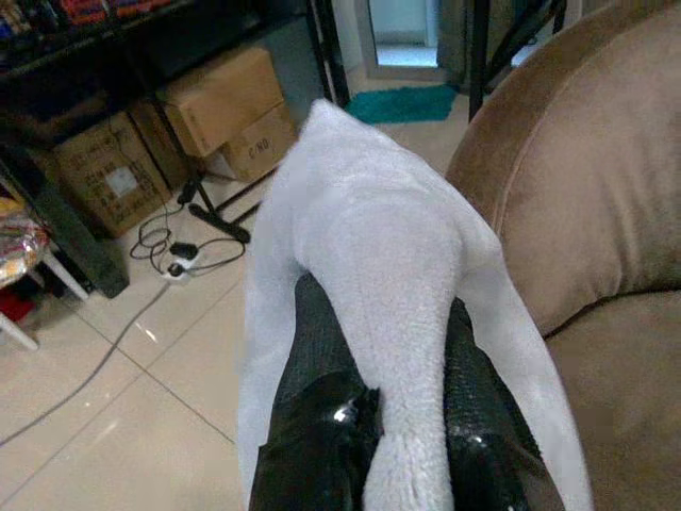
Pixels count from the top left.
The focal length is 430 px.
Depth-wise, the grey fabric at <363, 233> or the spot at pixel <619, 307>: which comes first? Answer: The nearer one is the grey fabric at <363, 233>.
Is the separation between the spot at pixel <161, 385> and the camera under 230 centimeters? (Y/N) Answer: Y
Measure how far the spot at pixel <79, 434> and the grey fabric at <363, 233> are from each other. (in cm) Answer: Around 125.3 centimeters.
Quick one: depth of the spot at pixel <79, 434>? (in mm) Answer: About 1047 millimeters from the camera.
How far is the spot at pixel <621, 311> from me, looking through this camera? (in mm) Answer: 556 millimeters, roughly.
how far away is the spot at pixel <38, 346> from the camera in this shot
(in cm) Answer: Roughly 130.5 centimeters.
